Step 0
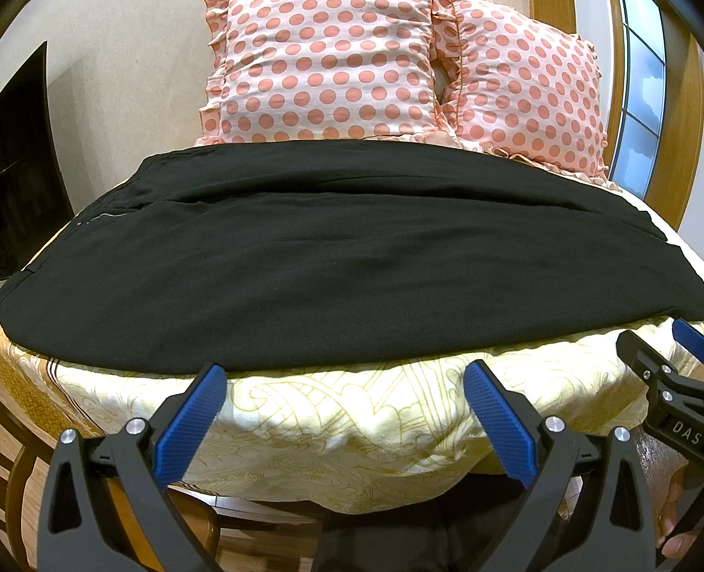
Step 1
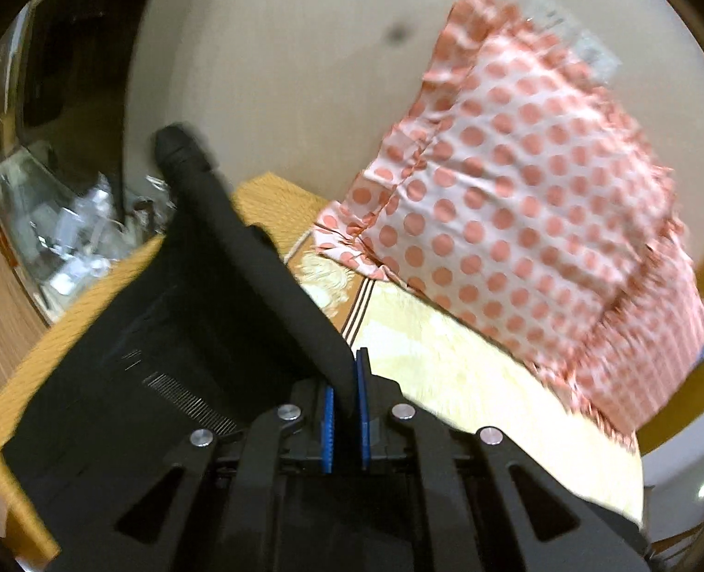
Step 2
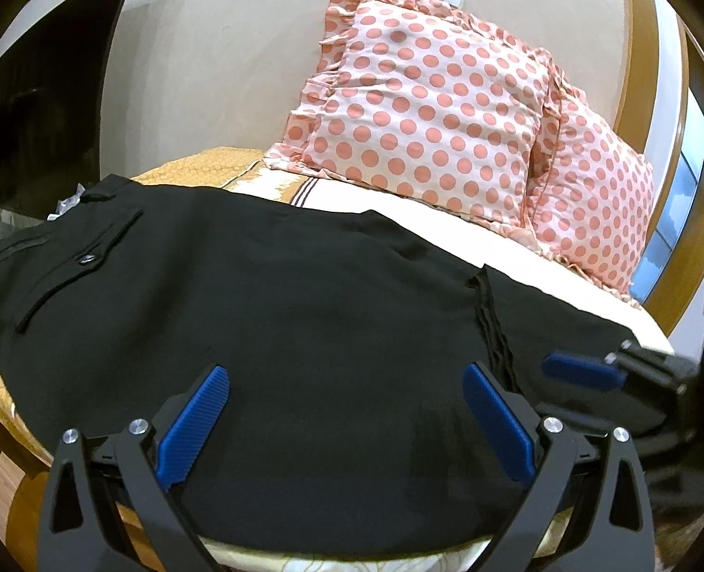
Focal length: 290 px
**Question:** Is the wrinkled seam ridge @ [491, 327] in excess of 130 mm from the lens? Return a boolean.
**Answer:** true

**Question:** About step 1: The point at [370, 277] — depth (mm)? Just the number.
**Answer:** 372

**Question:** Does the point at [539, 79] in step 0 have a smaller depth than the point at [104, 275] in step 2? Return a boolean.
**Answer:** false

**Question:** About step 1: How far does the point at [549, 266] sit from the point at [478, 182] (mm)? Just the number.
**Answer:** 151

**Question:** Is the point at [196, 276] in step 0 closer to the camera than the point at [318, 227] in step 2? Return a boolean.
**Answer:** true

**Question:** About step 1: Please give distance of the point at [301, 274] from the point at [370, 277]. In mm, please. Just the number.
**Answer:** 95

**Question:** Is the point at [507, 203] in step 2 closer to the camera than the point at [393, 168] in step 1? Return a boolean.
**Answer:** false

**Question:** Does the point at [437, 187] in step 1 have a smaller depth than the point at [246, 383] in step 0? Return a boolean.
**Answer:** false

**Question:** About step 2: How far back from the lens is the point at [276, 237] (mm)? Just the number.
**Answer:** 209

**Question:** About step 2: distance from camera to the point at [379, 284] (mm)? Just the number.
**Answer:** 199

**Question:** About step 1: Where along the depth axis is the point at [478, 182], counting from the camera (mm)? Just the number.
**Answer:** 305

